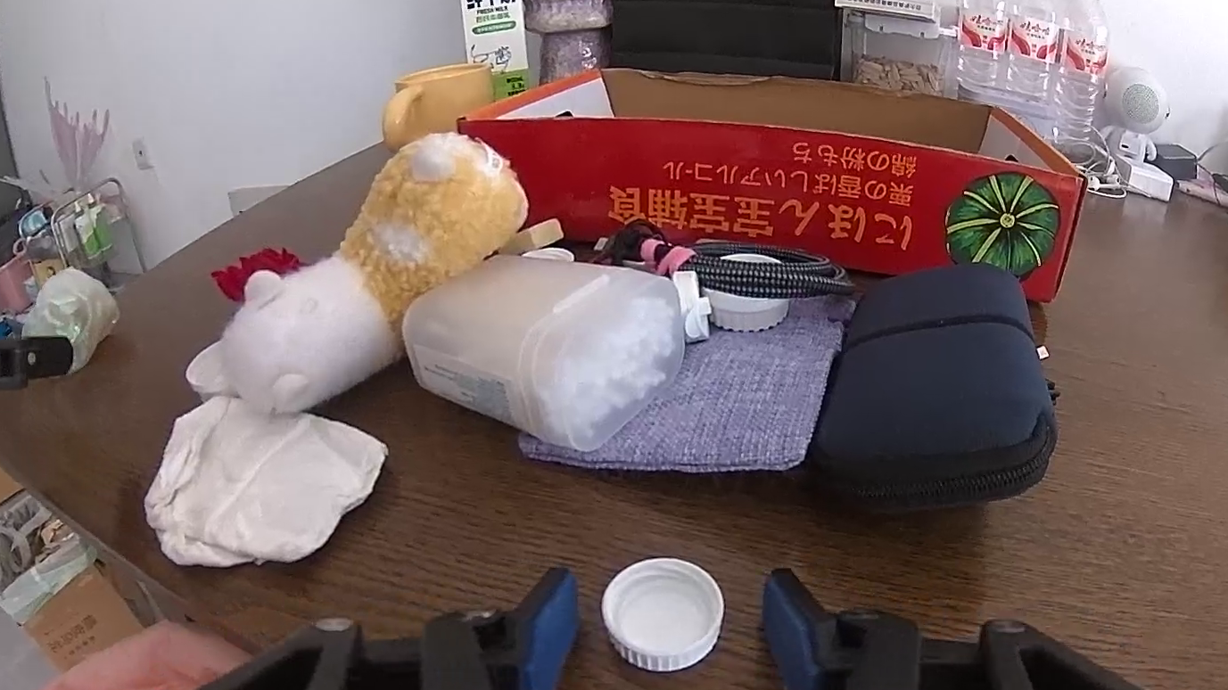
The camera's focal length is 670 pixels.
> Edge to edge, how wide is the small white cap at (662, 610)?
Roughly 2.9 cm
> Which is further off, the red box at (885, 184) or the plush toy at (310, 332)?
The red box
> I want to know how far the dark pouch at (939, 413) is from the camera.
Roughly 17.2 cm
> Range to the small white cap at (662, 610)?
Roughly 16.1 cm
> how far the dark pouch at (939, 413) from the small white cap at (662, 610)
Roughly 9.1 cm
